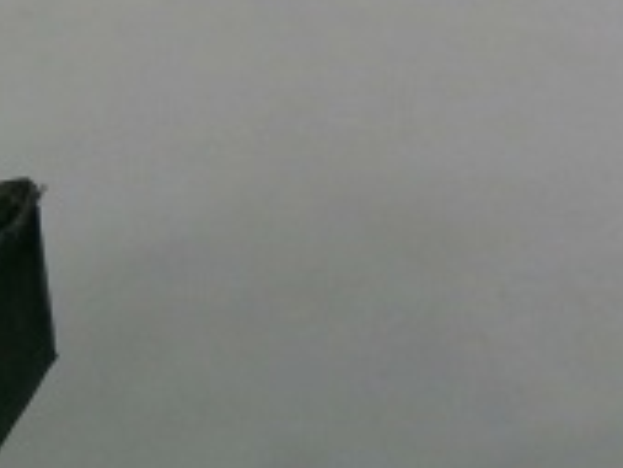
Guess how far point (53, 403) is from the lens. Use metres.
around 0.145 m
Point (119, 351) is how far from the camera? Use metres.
around 0.151 m
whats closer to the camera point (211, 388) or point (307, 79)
point (211, 388)
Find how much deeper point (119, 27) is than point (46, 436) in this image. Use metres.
around 0.075 m
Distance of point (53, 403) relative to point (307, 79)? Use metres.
around 0.099 m
